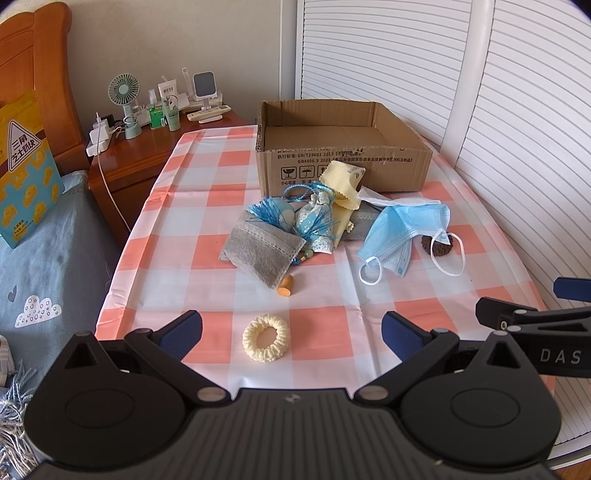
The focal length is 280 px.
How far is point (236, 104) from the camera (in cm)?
102.6
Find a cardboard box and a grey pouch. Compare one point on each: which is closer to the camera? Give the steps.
Cardboard box: at (302, 135), depth: about 51.3 cm
Grey pouch: at (257, 247), depth: about 29.8 cm
Compare the depths: 29.8 < 51.3
Closer: grey pouch
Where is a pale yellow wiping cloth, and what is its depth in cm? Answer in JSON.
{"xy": [343, 177], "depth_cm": 33.5}
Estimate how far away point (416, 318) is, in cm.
26.0
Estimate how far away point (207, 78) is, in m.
0.697
